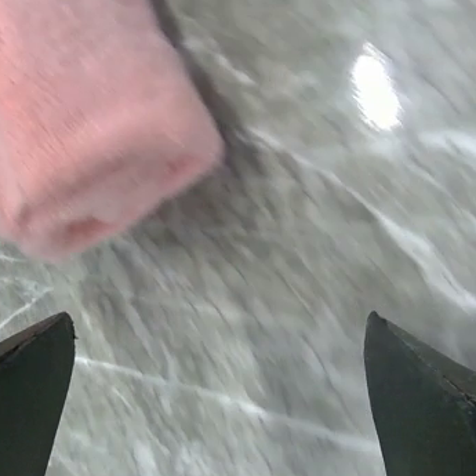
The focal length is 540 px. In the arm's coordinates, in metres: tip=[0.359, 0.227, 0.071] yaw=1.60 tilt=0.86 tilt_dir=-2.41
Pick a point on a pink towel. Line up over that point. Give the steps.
Pink towel: pixel (88, 126)
Spot straight below the gripper: (318, 279)
Gap right in the picture ≈ -0.049 m
Gap up in the picture ≈ 0.053 m
Picture right, in the arm's axes = (cos(yaw), sin(yaw)) = (cos(1.60), sin(1.60)) = (-0.029, 1.000)
Picture up, in the arm's axes = (-sin(yaw), cos(yaw)) = (-1.000, -0.029)
Move = gap right * picture right + gap up * picture up = -0.049 * (-0.029, 1.000) + 0.053 * (-1.000, -0.029) = (-0.052, -0.051) m
New position = tip + move = (0.359, 0.227) + (-0.052, -0.051) = (0.307, 0.176) m
Distance to move = sqrt((-0.052)^2 + (-0.051)^2) = 0.073 m
Lined up before moving (within 0.02 m)? 0.073 >= 0.02, so no
